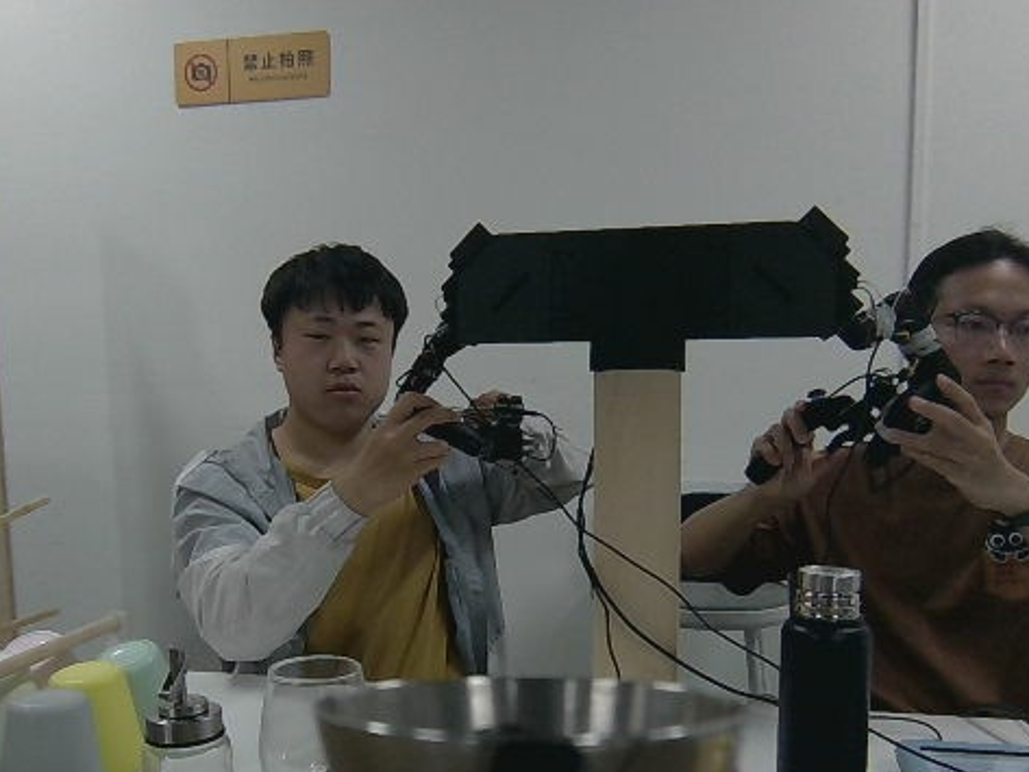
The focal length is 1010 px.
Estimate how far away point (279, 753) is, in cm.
65.0
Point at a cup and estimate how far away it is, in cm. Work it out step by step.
Location: (51, 766)
Edge pixels: (1, 761), (98, 761)
Apparent size = 98 − 1 = 97 px
Actual size ≈ 6.5 cm
Depth = focal length × actual size / apparent size = 1010 × 6.5 / 97 = 67.7 cm
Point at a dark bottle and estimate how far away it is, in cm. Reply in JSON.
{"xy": [825, 657], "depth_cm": 79.8}
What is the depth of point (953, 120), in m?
2.142
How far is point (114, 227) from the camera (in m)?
2.579
